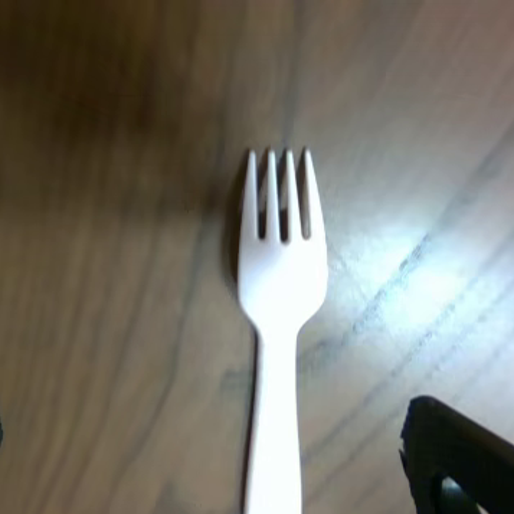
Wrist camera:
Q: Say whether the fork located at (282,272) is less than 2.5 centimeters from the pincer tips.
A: No.
